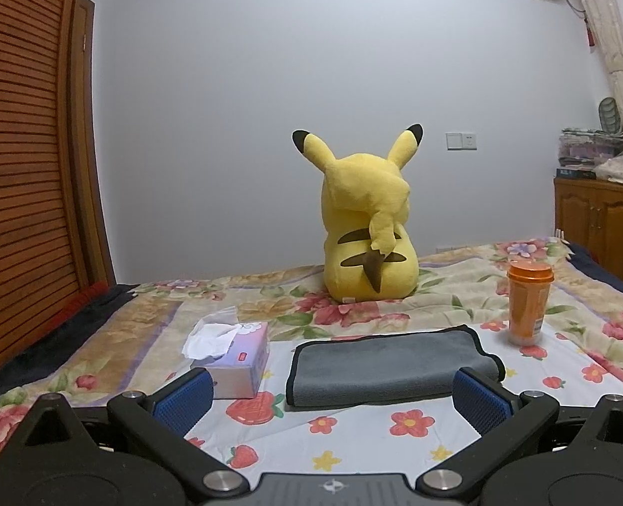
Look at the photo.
(1) Which would the camera see as farther away: the surface at x=393, y=222 or the surface at x=390, y=54?
Solution: surface at x=390, y=54
(2) Which has the larger depth value, the surface at x=601, y=212 or the surface at x=567, y=52?
Solution: surface at x=567, y=52
(3) The surface at x=381, y=79 — depth, in meters?
Solution: 1.72
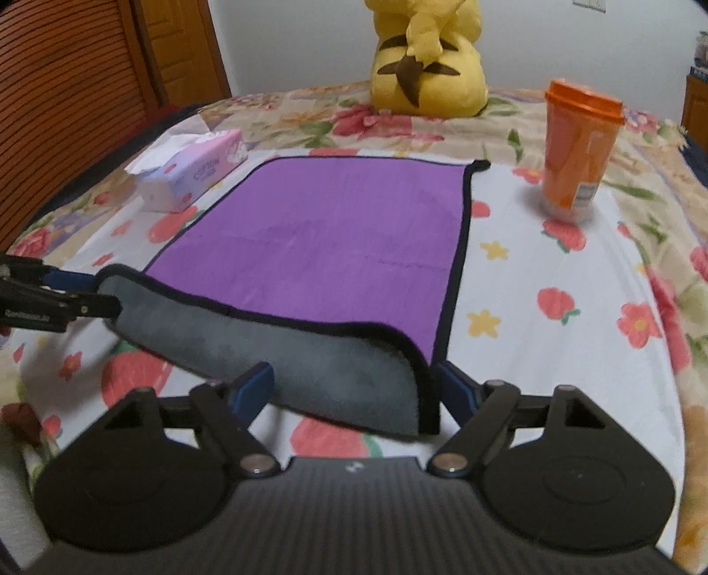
(4) Which would the camera see as farther away: the surface at x=555, y=516 or the surface at x=299, y=408?
Solution: surface at x=299, y=408
(5) Which has the larger depth value, the surface at x=610, y=393 or the surface at x=254, y=54?
Solution: surface at x=254, y=54
(6) The surface at x=367, y=43 — depth, in meters?
Solution: 1.26
